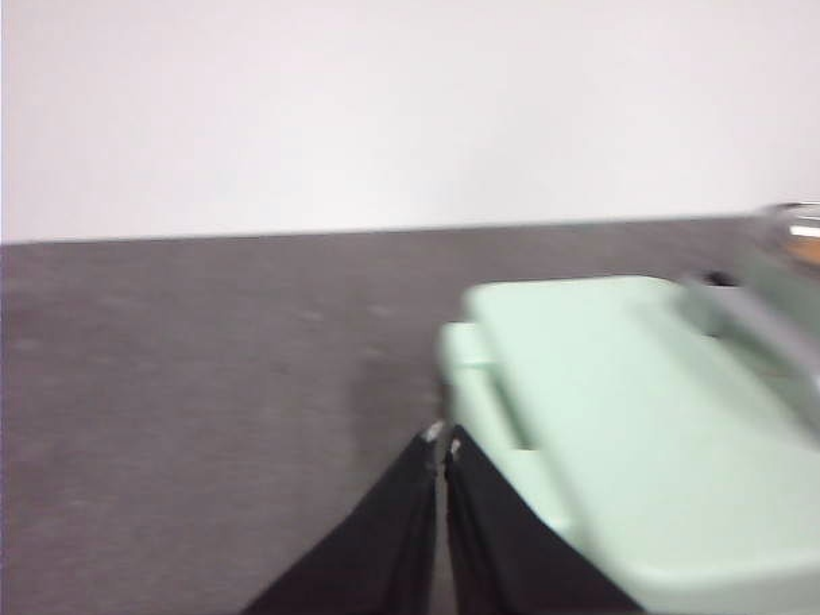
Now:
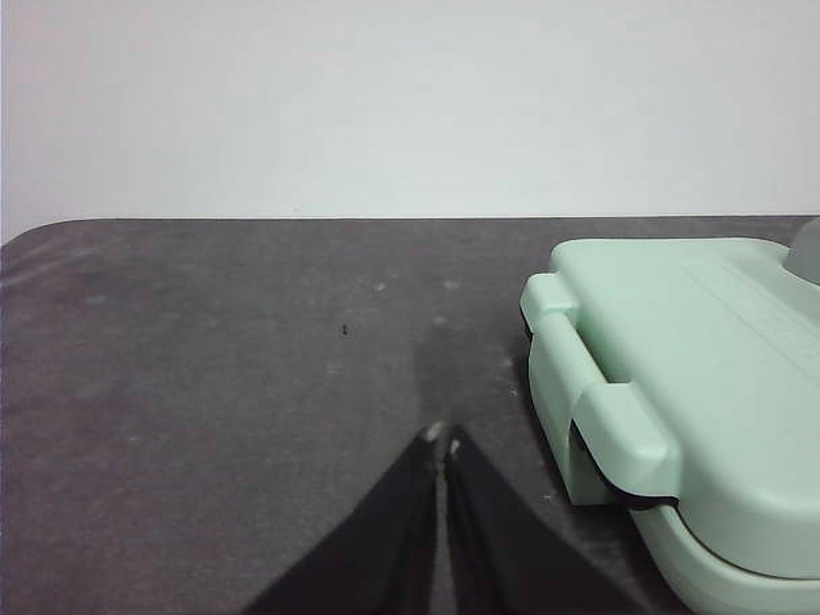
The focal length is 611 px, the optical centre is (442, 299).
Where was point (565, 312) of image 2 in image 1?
[479, 367]
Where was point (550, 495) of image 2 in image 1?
hidden
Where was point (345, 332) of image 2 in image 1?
[279, 371]
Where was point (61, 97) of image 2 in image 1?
out of view
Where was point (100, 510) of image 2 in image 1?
[55, 583]
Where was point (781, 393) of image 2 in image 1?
[657, 458]
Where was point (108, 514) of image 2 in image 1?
[64, 587]
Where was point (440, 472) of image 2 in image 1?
on the gripper
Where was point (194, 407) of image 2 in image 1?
[136, 466]
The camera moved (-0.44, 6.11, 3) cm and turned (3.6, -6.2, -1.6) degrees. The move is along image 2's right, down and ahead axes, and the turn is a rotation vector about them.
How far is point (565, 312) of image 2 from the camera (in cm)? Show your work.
Match in image 1: (479, 367)
Lens distortion: small
With the camera's turn undone = (479, 367) rotated by (-3.6, 6.2, 1.6) degrees = (544, 409)
Disparity in y = 409 - 312 = 97 px
Pixels from centre = 409 - 299 = 110 px
Depth = (focal length × move down - pixels from centre × move ahead) / disparity = (611 × 6.11 - 110 × 3) / 97 = (3733.21 - 330) / 97 = 3403.21 / 97 = 35.1 cm
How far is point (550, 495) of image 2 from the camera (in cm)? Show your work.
Match in image 1: hidden, so can't triangulate
Estimated depth ≈ 31.7 cm
